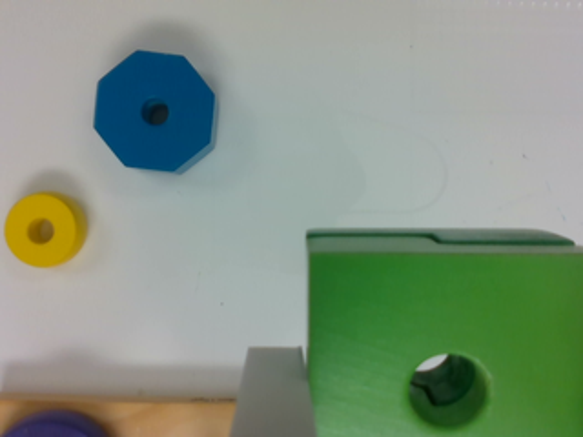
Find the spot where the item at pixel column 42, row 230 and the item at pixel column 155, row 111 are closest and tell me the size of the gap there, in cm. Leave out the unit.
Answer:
4.3
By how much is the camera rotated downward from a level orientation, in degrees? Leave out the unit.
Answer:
88
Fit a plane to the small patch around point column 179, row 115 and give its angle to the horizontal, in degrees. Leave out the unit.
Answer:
1
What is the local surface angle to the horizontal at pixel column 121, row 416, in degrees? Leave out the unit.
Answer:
1
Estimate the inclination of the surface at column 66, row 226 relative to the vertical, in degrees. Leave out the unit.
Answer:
79
